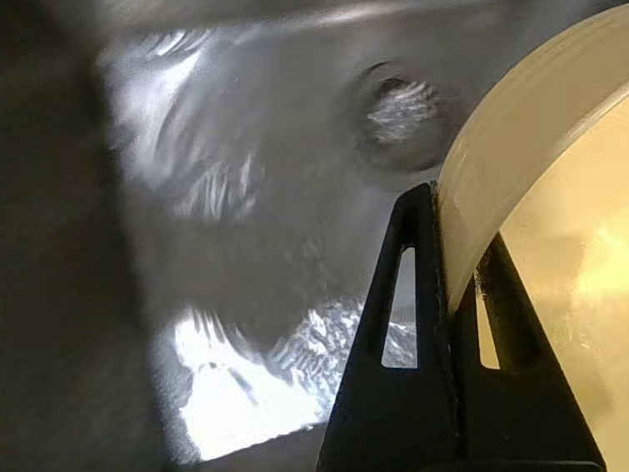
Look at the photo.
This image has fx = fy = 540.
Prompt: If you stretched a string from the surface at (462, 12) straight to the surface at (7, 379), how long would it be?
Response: 47.1 cm

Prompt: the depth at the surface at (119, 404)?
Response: 33.6 cm

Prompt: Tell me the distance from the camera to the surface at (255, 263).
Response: 46.4 cm

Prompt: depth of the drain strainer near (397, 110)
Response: 49.3 cm

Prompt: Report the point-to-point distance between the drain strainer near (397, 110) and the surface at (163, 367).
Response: 29.4 cm

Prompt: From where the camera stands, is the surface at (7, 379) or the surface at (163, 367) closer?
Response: the surface at (7, 379)

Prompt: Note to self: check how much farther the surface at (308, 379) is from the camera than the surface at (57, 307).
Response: 15.7 cm

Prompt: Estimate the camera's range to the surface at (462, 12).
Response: 50.9 cm

